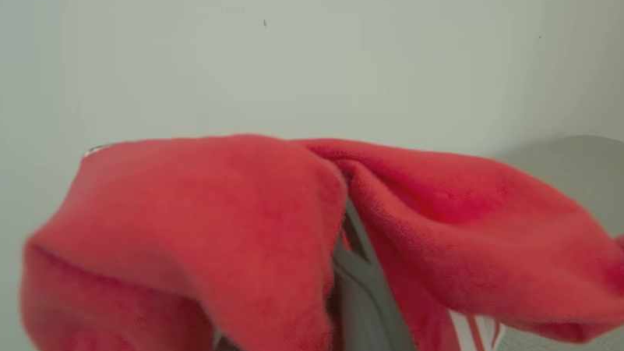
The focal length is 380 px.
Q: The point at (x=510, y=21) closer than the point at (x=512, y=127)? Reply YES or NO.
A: YES
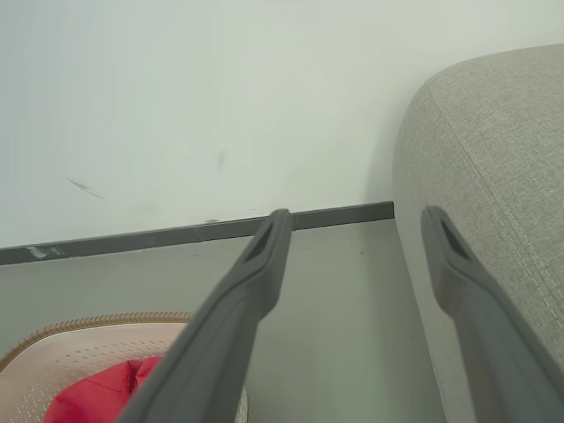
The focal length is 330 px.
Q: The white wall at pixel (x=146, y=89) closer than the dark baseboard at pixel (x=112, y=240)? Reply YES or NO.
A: YES
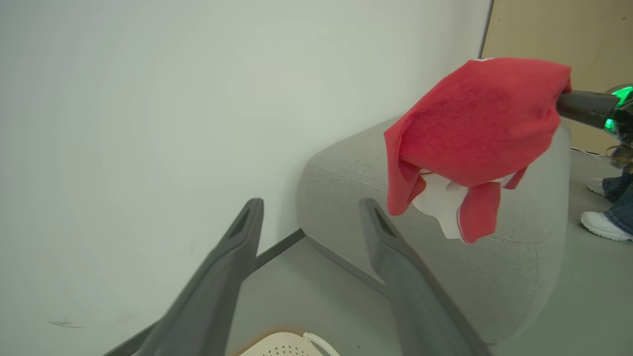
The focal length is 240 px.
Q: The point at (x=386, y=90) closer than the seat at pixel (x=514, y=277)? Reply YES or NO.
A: NO
